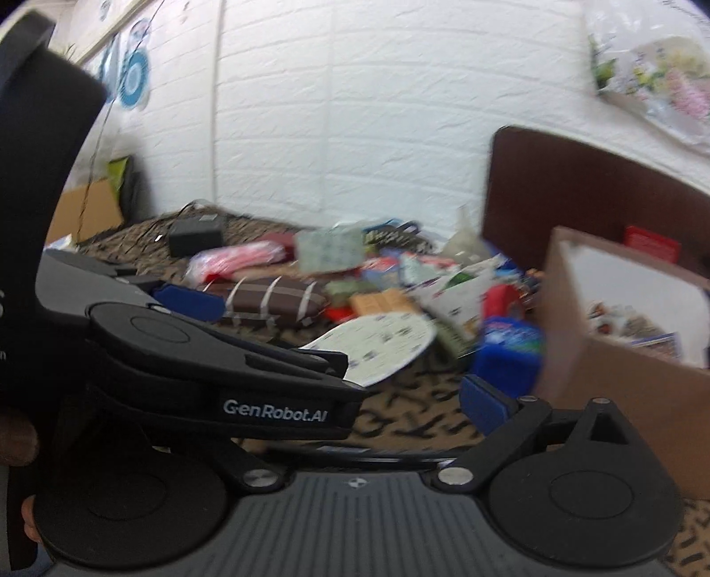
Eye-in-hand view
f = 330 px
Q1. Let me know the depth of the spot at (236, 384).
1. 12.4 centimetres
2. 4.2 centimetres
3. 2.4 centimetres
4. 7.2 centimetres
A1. 4.

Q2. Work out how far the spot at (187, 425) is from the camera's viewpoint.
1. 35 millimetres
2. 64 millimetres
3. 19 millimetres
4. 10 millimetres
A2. 2.

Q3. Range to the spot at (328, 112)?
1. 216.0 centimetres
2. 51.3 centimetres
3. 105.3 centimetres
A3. 2.

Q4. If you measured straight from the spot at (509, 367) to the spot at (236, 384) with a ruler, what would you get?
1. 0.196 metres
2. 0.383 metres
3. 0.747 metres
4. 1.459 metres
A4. 1.

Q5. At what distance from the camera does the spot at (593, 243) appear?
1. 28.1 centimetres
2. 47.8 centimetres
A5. 1.

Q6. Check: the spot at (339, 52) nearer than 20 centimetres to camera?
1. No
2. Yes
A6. 1.

